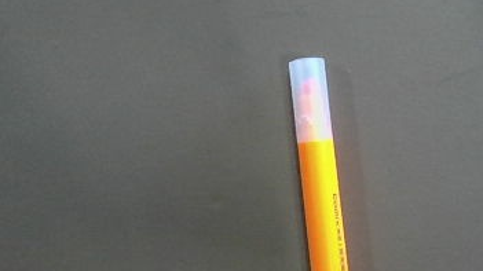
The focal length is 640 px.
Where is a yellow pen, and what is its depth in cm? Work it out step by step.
Position in the image: (325, 233)
Edges: (306, 218), (341, 214)
Apparent size = sqrt((341 - 306)**2 + (218 - 214)**2) = 35 px
Actual size ~ 1.5 cm
Distance from the camera = focal length * actual size / apparent size = 640 * 1.5 / 35 = 27.4 cm
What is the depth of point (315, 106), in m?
0.27
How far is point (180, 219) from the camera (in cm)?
28.3
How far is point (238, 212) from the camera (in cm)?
28.2
